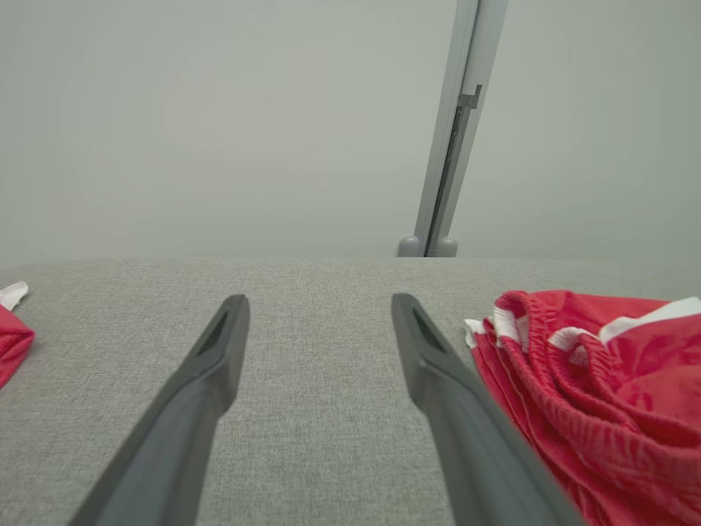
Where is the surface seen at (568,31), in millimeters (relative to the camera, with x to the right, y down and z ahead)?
(328, -348, 560)

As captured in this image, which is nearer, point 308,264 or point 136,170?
point 308,264

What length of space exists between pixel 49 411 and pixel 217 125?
0.501 metres

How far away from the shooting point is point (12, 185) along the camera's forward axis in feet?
1.880

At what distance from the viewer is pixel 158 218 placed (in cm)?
63.9

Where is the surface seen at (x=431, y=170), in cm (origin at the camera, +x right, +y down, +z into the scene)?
(14.4, -16.3, 65.7)

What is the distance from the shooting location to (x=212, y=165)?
60.4 centimetres

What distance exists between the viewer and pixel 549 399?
0.163 meters

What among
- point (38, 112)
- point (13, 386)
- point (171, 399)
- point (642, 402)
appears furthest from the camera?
point (38, 112)

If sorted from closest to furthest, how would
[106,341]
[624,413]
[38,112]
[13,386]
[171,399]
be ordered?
[171,399]
[624,413]
[13,386]
[106,341]
[38,112]

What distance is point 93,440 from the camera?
0.163 m

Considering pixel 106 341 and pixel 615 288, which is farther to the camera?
pixel 615 288

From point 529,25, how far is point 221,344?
2.190ft

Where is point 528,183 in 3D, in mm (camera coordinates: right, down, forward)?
(325, -146, 681)

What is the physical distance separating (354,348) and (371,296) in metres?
0.070

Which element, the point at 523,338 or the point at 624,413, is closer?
the point at 624,413

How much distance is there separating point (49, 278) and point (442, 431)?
37.2cm

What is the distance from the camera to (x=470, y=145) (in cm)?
63.7

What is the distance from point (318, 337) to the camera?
24.3 cm

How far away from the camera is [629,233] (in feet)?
2.480

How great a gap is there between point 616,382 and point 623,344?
2.6 centimetres

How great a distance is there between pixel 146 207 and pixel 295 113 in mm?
313

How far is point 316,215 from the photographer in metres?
0.672
